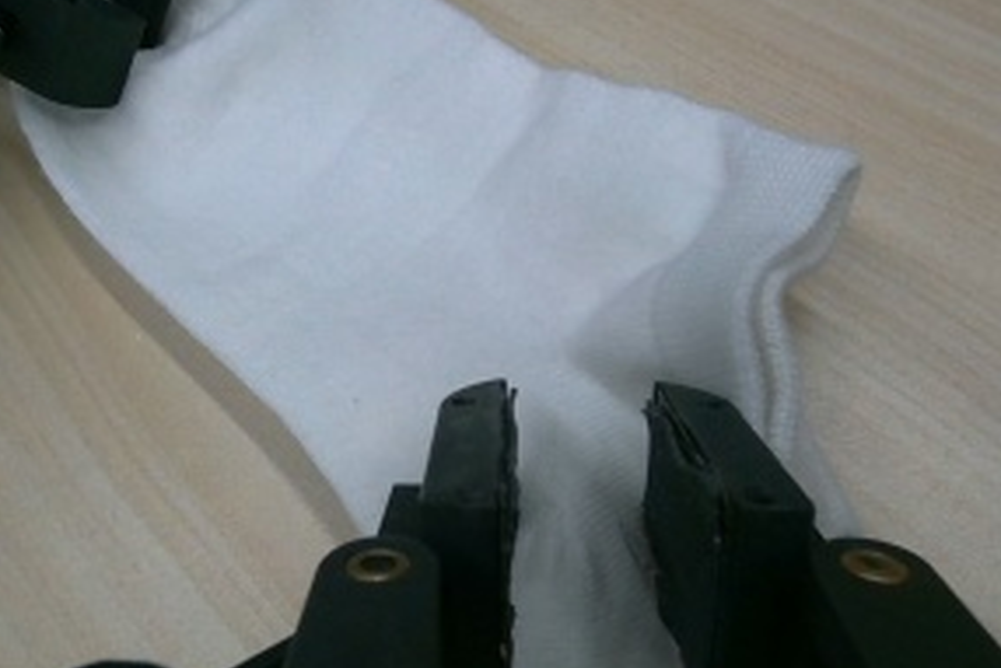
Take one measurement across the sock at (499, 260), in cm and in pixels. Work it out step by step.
True span ≈ 7.9 cm
Edge pixels: (299, 438), (681, 99)
Span in pixels = √((681 - 299)² + (438 - 99)²) = 511 px
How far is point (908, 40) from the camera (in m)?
0.141
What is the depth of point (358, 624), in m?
0.060
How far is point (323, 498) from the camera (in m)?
0.119
